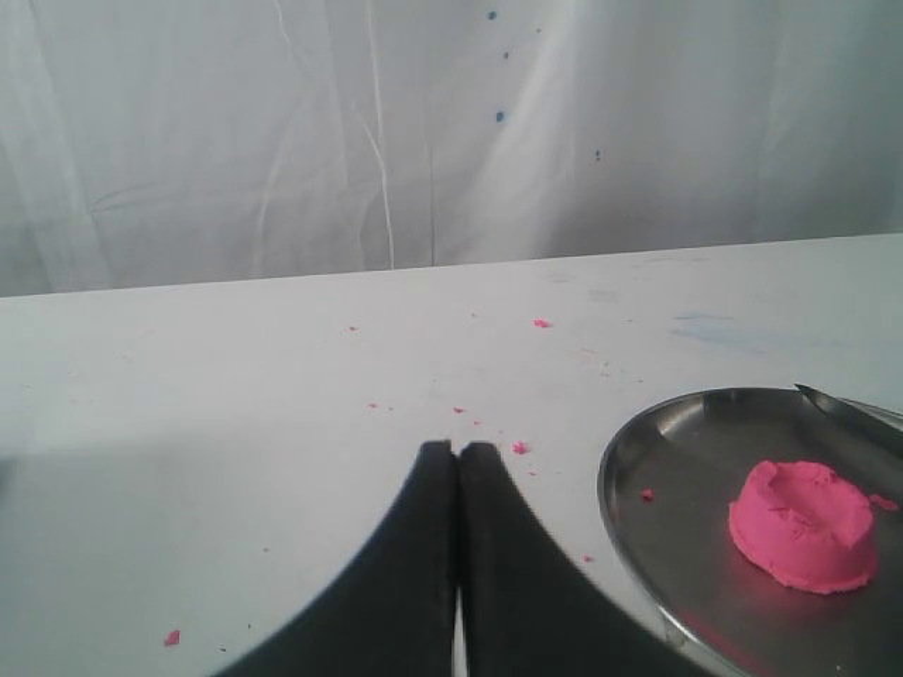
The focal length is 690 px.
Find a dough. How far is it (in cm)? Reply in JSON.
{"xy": [803, 526], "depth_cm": 35.0}
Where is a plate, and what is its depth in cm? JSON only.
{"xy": [663, 481], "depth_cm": 43.3}
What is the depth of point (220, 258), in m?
0.858
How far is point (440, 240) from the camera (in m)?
0.873
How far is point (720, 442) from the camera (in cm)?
47.0
